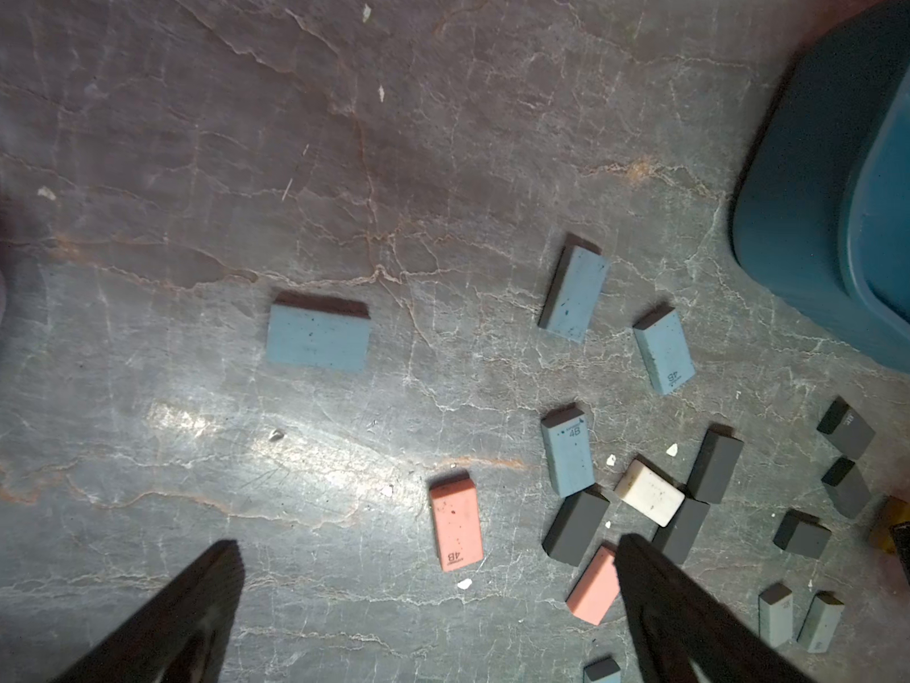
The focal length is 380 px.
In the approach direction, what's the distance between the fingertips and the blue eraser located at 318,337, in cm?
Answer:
9.4
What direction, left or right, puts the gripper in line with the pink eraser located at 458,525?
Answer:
right
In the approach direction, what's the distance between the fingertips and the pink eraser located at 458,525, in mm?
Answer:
83
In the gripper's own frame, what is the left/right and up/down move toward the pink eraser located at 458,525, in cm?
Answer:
right 1.7 and down 9.4
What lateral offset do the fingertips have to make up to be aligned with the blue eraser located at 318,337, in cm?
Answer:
left 5.0
